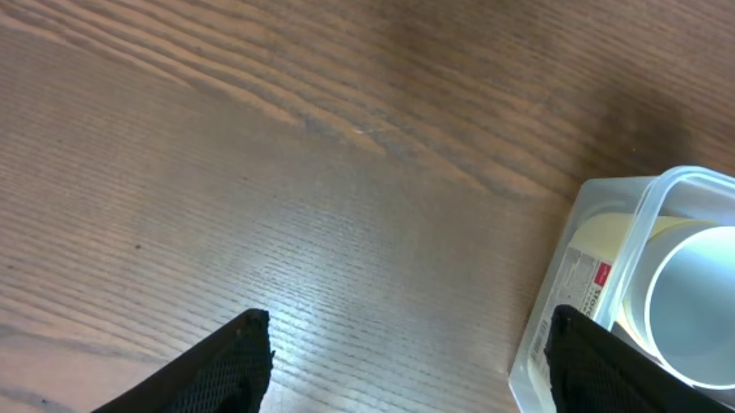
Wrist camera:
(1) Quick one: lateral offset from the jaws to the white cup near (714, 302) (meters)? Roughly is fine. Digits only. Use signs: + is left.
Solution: -0.17
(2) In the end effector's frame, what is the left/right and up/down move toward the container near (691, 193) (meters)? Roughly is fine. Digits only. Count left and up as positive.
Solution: (-0.15, -0.03)
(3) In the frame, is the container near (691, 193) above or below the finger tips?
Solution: above
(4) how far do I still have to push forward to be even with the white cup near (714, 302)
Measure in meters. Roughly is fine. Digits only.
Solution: 0.11
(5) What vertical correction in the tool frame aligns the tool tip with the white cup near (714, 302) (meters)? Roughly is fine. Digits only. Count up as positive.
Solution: -0.09
